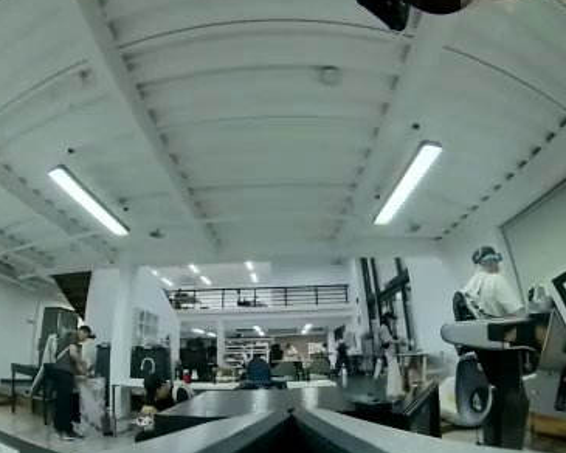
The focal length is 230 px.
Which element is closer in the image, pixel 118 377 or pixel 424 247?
pixel 118 377

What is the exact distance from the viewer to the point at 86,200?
2.084 metres

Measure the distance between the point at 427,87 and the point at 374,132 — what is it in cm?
59.2

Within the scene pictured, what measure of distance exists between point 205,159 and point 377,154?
1.660 m

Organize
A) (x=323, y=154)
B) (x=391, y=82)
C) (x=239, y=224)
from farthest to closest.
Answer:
(x=239, y=224) → (x=323, y=154) → (x=391, y=82)

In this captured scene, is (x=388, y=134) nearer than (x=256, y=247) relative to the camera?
Yes

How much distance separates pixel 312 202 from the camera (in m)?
3.012

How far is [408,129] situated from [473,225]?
6.966 feet

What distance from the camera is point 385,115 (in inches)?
74.41

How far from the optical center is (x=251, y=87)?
174.0 cm

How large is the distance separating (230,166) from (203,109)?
688mm

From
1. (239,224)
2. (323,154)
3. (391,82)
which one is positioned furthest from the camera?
(239,224)

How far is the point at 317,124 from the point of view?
2042 millimetres

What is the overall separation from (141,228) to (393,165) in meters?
3.393

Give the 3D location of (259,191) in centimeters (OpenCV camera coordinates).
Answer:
(-27.1, -41.3, 281.9)

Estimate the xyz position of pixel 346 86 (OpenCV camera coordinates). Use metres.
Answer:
(0.462, -1.088, 1.723)

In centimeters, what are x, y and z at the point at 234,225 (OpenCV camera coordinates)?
(-69.4, -2.2, 342.3)

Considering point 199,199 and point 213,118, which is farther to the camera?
point 199,199

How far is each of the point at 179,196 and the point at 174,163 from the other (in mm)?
342

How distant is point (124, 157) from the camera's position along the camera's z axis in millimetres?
2172

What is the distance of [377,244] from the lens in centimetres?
373.9

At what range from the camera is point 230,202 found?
2.970 meters

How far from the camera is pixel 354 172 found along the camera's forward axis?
2558 mm
